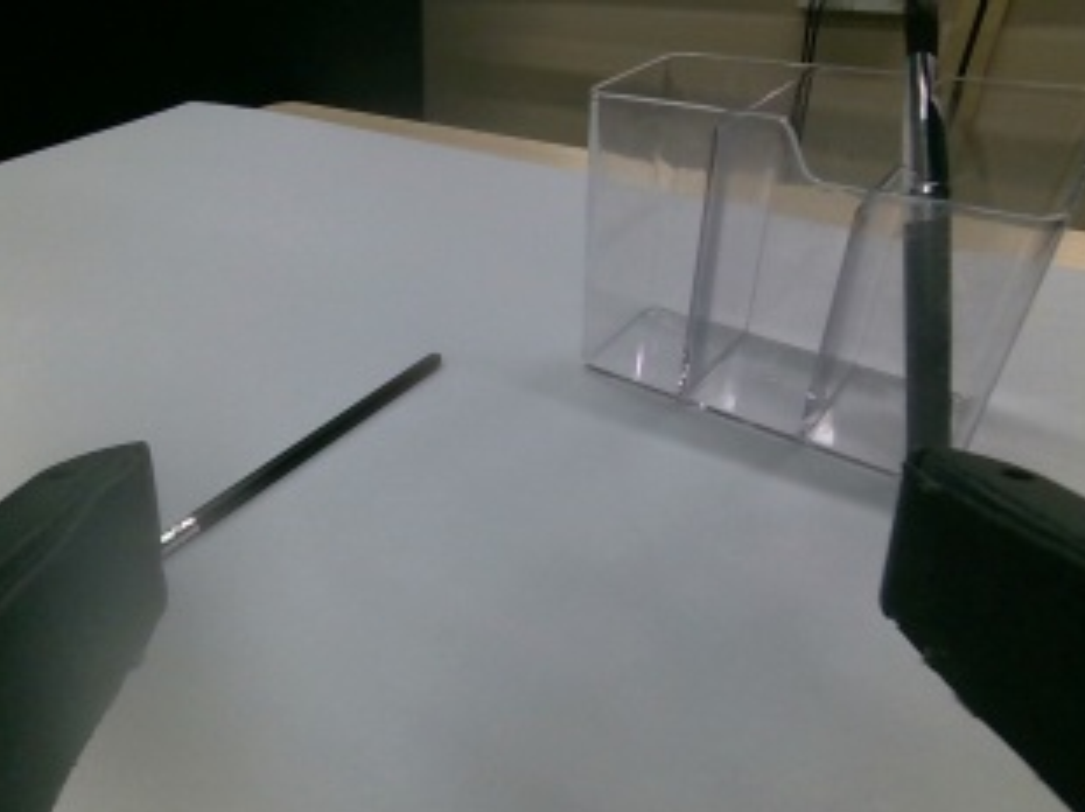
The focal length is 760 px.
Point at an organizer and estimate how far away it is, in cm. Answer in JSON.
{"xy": [750, 201], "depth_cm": 21.5}
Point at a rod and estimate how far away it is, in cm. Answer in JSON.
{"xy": [225, 502], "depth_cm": 23.8}
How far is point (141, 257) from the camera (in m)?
0.40
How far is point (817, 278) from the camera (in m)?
0.21
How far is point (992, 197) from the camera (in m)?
0.23
